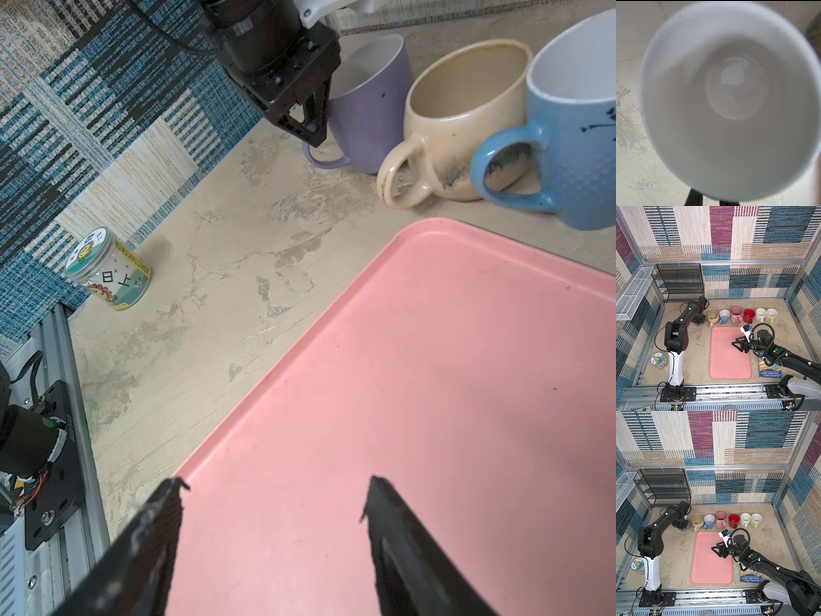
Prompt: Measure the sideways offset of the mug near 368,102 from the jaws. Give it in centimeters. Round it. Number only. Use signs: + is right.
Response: 9

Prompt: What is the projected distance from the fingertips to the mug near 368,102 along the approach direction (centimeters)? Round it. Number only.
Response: 29

